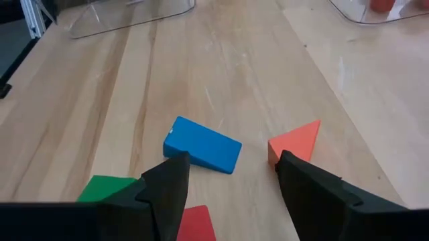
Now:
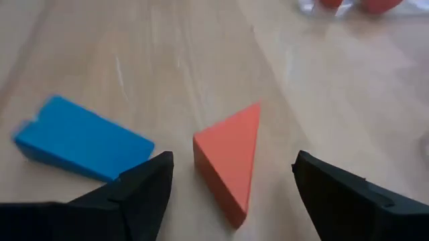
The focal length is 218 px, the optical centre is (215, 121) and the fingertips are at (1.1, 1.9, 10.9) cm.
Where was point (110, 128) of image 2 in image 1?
[214, 134]
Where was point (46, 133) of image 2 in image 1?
[179, 139]
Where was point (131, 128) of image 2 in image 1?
[223, 134]
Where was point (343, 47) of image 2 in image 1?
[395, 49]
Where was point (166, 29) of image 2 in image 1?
[235, 57]
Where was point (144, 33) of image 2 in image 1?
[219, 62]
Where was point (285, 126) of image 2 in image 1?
[340, 126]
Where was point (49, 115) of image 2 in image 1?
[179, 128]
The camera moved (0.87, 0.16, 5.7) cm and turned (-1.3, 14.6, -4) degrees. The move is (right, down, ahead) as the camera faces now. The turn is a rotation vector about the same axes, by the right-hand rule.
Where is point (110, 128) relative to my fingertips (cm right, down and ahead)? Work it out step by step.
Same point in image 1: (214, 134)
Lens distortion: small
With the camera's turn undone = (214, 134) rotated by (1.3, -14.6, 4) degrees = (156, 127)
Disparity in x = 156 − 110 = 46 px
Pixels from centre = 156 − 215 = -59 px
Depth = (focal length × move right − pixels from centre × move ahead) / disparity = (218 × 0.87 − (-59) × 5.7) / 46 = (189.66 − (-336.3)) / 46 = 525.96 / 46 = 11.4 cm
Right of the camera = (x − centre x) × depth / focal length = (110 − 215) × 11.4 / 218 = -5.5 cm
Down from the camera = (y − centre y) × depth / focal length = (128 − 121) × 11.4 / 218 = 0.4 cm
From the fingertips = (right, down, depth) − fingertips = (-5.5, 0.4, 11.4) − (1.1, 1.9, 10.9) = (-6.6, -1.5, 0.5) cm
If I closed now, would that point be between the fingertips? no
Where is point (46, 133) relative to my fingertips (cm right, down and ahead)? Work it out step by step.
Same point in image 1: (179, 139)
Lens distortion: small
With the camera's turn undone = (179, 139) rotated by (1.3, -14.6, 4) degrees = (117, 130)
Disparity in x = 117 − 46 = 71 px
Pixels from centre = 117 − 215 = -98 px
Depth = (focal length × move right − pixels from centre × move ahead) / disparity = (218 × 0.87 − (-98) × 5.7) / 71 = (189.66 − (-558.6)) / 71 = 748.26 / 71 = 10.5 cm
Right of the camera ≈ -8.3 cm
Down from the camera ≈ 0.6 cm
From the fingertips = (right, down, depth) − fingertips = (-8.3, 0.6, 10.5) − (1.1, 1.9, 10.9) = (-9.4, -1.3, -0.4) cm
If I closed now, would that point be between the fingertips? no
